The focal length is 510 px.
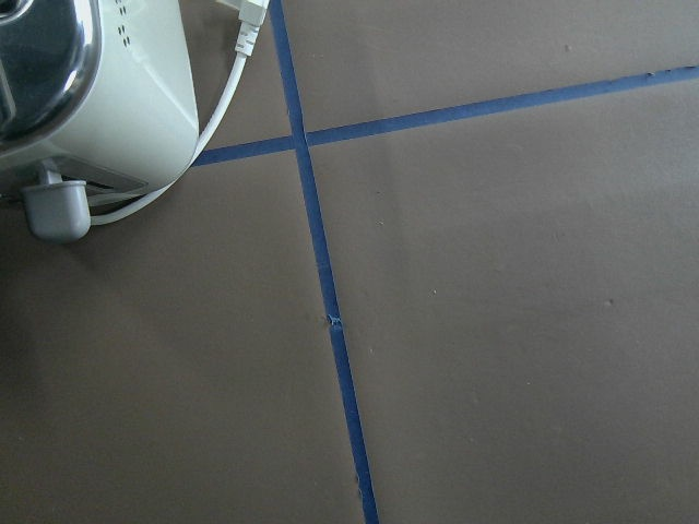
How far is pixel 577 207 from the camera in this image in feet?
1.243

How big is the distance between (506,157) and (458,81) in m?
0.066

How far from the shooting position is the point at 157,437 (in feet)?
1.205

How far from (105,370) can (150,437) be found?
2.28 inches

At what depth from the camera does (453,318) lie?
1.235ft

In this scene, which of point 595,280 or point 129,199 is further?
point 595,280

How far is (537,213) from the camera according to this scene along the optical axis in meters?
0.377

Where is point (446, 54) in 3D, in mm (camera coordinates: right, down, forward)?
(70, -154, 370)

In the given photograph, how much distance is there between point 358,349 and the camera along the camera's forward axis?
0.373 m

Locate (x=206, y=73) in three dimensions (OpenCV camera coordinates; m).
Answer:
(-0.101, -0.136, 0.361)

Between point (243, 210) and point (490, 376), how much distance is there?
0.721 ft

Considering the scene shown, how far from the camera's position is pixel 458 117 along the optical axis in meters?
0.372

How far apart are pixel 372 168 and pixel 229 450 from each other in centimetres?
23.0

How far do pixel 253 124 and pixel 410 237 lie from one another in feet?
0.455

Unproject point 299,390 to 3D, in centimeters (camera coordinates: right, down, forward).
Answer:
(-3.7, 9.2, 37.2)

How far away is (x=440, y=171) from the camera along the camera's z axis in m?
0.372

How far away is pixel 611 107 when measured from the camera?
0.378 meters

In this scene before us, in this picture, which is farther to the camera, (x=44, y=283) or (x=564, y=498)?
(x=564, y=498)

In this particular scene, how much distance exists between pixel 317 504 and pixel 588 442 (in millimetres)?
209

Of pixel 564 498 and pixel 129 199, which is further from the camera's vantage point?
pixel 564 498

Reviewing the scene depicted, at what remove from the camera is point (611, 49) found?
1.235ft
